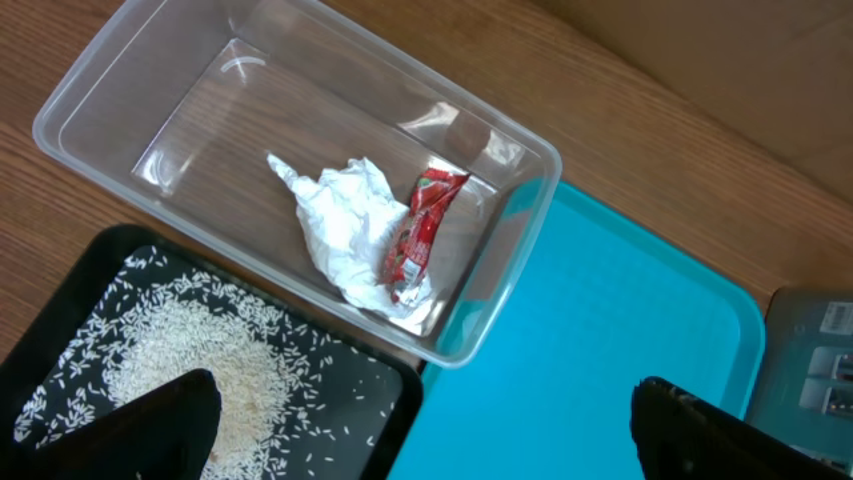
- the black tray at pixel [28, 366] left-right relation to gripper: left
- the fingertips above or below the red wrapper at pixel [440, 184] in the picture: below
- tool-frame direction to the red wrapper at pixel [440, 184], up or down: down
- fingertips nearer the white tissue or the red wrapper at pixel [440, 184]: the white tissue
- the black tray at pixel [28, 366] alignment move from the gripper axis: 29 centimeters to the left, then 15 centimeters down
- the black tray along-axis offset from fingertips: 17 centimeters
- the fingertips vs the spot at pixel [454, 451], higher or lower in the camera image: higher
